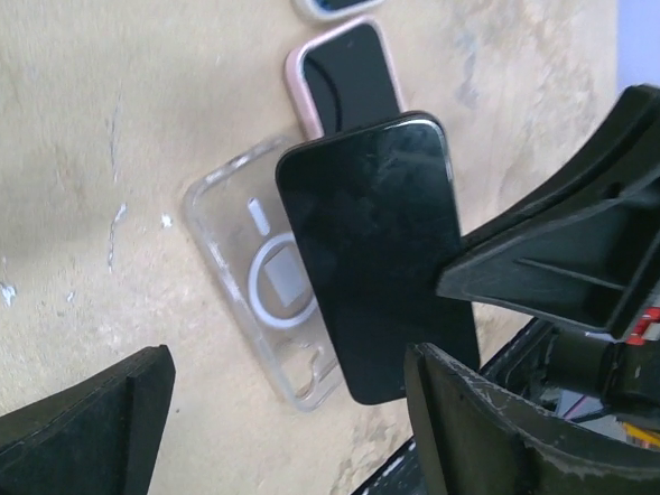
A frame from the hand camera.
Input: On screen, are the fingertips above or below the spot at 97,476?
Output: In the photo, the fingertips are above the spot at 97,476.
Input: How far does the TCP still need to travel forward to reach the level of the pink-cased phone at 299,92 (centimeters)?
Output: The remaining forward travel before the fingers are even with the pink-cased phone at 299,92 is 16.3 cm.
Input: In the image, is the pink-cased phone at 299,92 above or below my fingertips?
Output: The pink-cased phone at 299,92 appears above the fingertips in the image.
